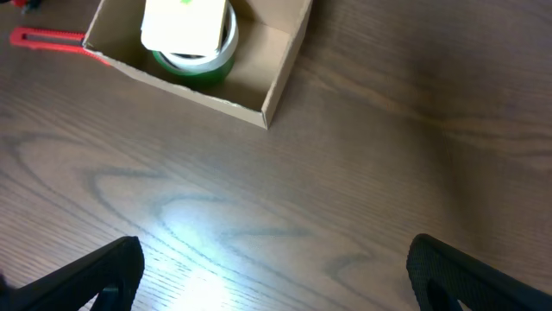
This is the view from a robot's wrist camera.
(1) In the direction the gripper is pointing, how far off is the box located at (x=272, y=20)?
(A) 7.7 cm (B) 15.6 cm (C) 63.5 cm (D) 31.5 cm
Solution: D
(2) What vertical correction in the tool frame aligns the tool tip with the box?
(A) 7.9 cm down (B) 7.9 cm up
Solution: B
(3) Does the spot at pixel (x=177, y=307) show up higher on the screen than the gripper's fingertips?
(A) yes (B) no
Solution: B
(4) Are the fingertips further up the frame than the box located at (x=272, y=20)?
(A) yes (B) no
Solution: B
